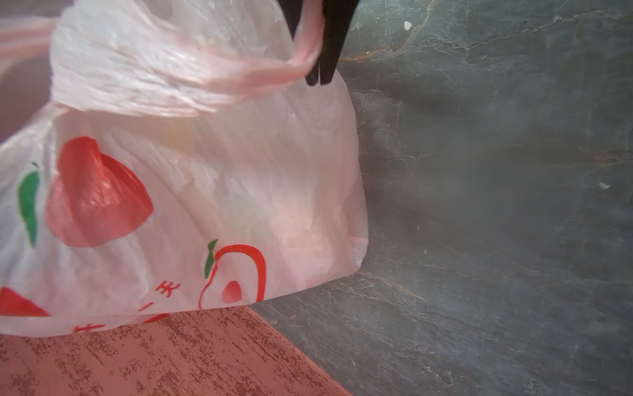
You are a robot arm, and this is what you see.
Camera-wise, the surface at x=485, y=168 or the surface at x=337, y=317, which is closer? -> the surface at x=485, y=168
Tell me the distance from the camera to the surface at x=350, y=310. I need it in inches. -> 14.2 inches
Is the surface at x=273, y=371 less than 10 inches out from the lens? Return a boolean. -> false
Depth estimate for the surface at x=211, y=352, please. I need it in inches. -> 19.0 inches
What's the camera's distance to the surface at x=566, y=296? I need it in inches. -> 8.0 inches
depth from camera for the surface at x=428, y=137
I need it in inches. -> 8.4 inches
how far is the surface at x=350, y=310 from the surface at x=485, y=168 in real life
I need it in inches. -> 10.7 inches
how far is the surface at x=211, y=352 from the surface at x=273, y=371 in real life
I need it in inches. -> 5.5 inches
